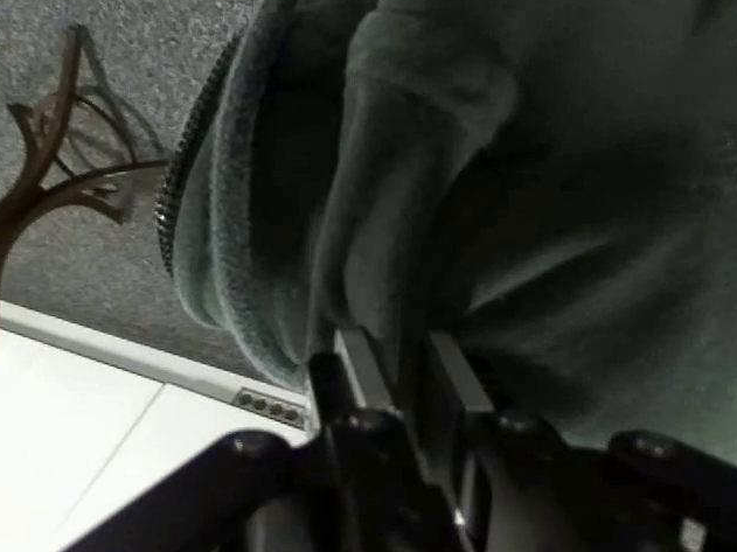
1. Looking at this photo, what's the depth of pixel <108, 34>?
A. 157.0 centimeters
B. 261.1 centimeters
A.
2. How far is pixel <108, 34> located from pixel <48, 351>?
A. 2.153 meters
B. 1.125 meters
B.
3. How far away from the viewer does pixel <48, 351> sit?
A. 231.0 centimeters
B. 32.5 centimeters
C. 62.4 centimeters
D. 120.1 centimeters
A.
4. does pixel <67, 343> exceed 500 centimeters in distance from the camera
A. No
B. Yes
A.
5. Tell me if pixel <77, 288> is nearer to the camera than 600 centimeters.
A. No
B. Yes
B.
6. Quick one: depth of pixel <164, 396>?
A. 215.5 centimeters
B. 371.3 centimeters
A.
